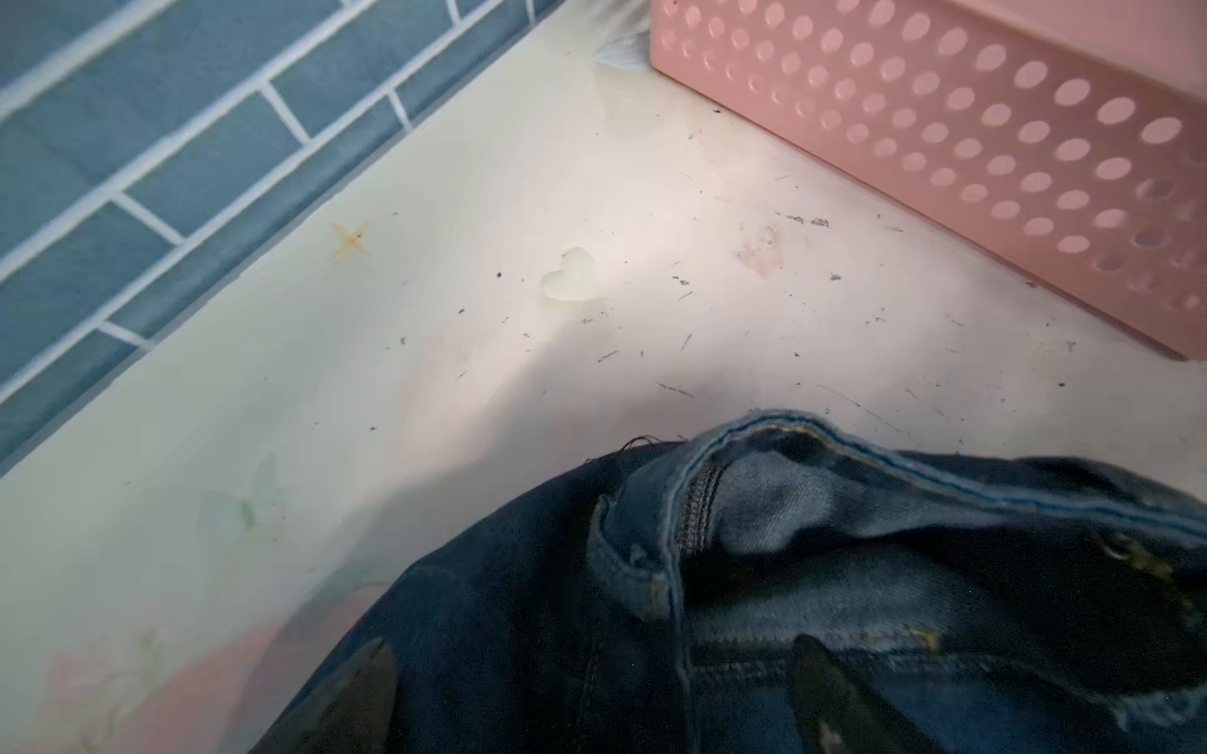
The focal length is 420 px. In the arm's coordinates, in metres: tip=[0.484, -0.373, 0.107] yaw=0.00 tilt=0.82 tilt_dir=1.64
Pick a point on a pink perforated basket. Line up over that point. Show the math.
Pink perforated basket: at (1033, 145)
Spot straight below the gripper: (599, 617)
Offset right in the image: about 0.181 m
Offset up in the image: about 0.166 m
Image right, in the arm's axes = (cos(yaw), sin(yaw)) = (cos(0.00), sin(0.00)) = (1.000, 0.000)
Image up, in the arm's axes = (-sin(yaw), cos(yaw)) = (0.000, 1.000)
Move = offset right * image right + offset up * image up = 0.181 * (1.000, 0.000) + 0.166 * (0.000, 1.000) = (0.181, 0.166) m
Goal = tip + move = (0.484, -0.373) + (0.181, 0.166) = (0.665, -0.207) m
Distance to move = sqrt(0.181^2 + 0.166^2) = 0.246 m
Lined up to begin with (within 0.02 m)? 0.246 >= 0.02, so no
